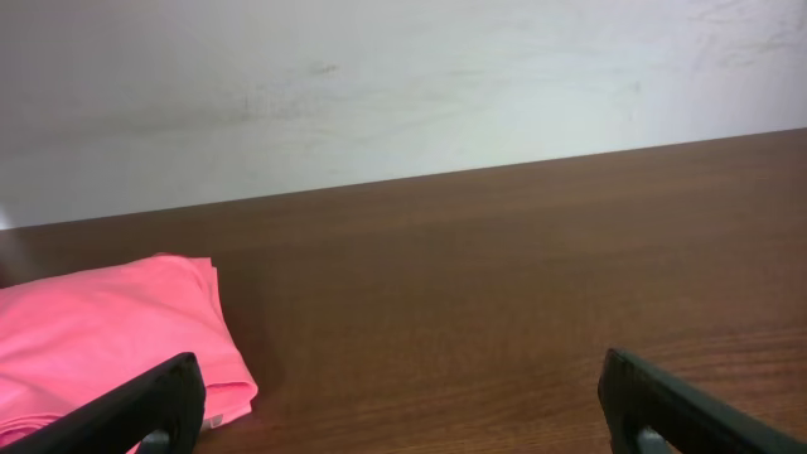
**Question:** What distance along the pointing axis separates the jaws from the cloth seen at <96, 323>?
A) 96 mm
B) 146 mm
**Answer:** B)

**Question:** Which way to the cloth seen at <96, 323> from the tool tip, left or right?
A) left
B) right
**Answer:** A)

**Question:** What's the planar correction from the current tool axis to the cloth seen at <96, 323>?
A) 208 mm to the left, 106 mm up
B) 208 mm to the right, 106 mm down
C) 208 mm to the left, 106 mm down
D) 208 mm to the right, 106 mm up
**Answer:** C)

